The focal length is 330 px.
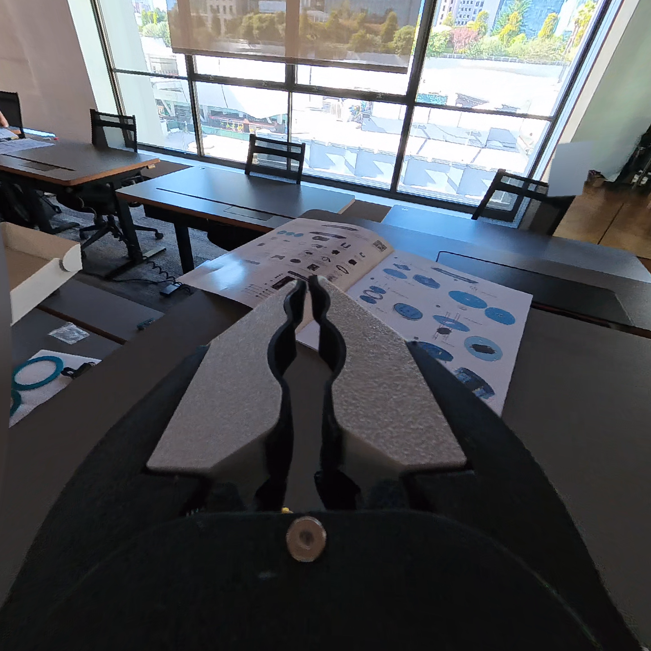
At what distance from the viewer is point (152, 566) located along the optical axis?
4.8 cm

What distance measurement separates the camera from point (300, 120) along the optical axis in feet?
11.028

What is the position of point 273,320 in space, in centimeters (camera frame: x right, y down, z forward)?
(-1.7, -0.2, 10.5)

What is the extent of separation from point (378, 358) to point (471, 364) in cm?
29.9

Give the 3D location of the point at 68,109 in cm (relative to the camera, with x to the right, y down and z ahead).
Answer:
(-328.0, -276.5, 393.6)

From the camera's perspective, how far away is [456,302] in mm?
445

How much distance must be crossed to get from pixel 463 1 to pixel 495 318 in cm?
332.5

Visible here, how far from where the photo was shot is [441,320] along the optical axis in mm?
408

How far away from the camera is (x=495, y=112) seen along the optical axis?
2.809 m

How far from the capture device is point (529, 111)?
8.963 ft

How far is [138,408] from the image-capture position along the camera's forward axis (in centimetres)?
7.6

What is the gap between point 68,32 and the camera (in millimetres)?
3345

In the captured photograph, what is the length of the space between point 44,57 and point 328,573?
586.1cm

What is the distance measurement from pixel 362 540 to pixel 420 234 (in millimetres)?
622

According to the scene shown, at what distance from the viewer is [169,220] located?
6.001 ft

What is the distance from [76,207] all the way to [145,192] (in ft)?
3.288

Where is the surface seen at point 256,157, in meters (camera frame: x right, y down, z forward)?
(-0.489, -1.199, 2.262)

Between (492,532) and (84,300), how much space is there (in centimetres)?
137.3
